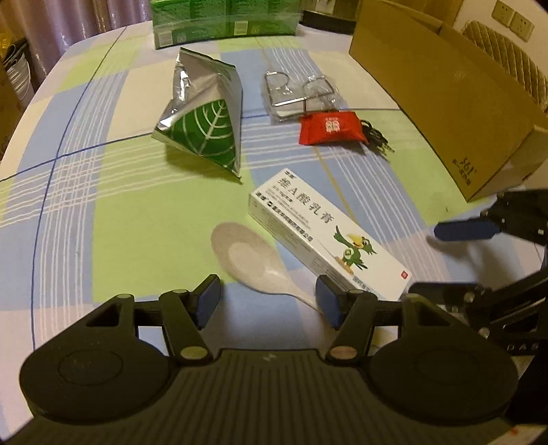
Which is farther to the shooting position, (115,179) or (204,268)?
(115,179)

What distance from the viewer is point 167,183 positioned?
0.210m

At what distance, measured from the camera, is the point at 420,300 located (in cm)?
8.6

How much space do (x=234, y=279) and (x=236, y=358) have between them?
118 mm

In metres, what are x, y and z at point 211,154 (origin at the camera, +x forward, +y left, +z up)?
(0.206, 0.048, 0.052)

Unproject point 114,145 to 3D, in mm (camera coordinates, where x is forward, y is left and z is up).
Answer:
(228, 164, 76)

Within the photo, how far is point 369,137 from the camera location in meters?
0.243

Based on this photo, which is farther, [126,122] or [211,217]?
[126,122]

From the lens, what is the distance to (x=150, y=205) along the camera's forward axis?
0.197 metres

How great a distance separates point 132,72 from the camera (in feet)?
0.985

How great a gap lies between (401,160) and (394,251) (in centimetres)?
11.6

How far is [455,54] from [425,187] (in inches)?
6.35

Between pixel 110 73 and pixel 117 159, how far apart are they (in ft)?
0.696

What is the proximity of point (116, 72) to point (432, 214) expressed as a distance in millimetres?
467

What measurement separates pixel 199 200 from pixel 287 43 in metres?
0.350

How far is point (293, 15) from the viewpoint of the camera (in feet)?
1.164

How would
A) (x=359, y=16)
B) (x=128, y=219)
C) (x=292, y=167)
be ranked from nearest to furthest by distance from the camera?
(x=128, y=219)
(x=292, y=167)
(x=359, y=16)

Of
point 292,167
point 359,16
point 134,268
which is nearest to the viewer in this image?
point 134,268

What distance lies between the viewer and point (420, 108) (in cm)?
26.9

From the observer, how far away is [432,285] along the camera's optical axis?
140mm

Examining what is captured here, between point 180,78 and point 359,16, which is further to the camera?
point 359,16

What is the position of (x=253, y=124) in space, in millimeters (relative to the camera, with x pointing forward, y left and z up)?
(256, 16, 98)

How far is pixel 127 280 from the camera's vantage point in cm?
16.3
